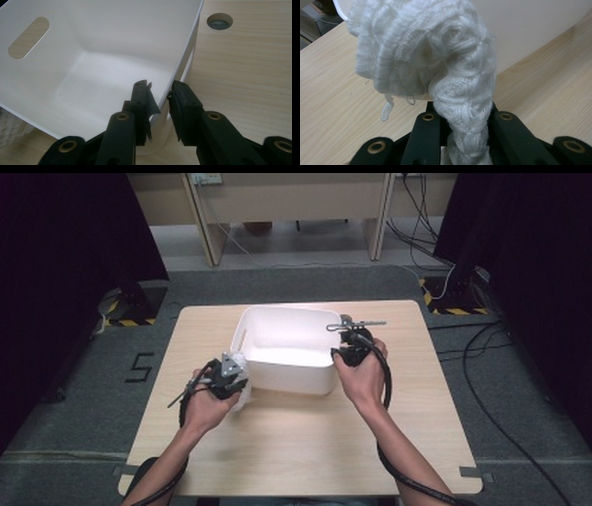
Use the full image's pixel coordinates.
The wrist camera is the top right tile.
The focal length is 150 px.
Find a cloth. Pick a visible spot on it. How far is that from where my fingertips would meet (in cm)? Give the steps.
Where the fingertips would meet: pixel (458, 92), depth ≈ 11.4 cm
Cloth: pixel (438, 58), depth ≈ 6.4 cm
Ahead = object depth - fingertip depth = 6.4 - 11.4 = -5.0 cm
Right of the fingertips ≈ -1.3 cm
Down from the fingertips ≈ -1.8 cm
Distance = √(ahead² + right² + down²) = √((-5.0)² + (-1.3)² + (-1.8)²) = 5.5 cm
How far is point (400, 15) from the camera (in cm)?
5.8
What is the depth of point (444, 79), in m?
0.069
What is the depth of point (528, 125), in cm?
17.1
